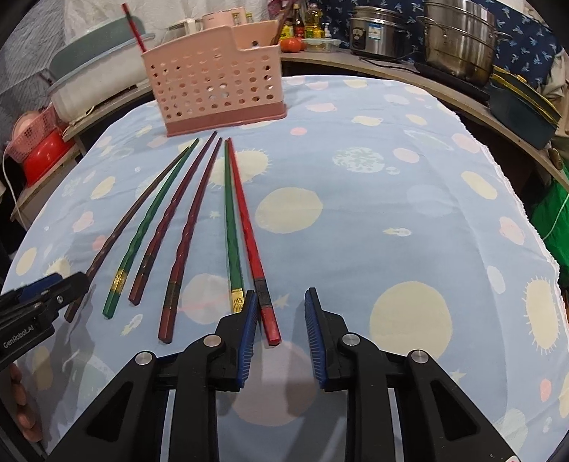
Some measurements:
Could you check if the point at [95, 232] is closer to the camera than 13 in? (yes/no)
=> yes
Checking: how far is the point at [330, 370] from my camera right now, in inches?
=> about 2.4 in
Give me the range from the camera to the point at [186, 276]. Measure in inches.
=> about 5.7 in
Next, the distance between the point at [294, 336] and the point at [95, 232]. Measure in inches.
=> about 8.9 in
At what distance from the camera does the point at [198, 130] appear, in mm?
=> about 294 mm
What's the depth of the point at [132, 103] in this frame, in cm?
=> about 49.9 cm
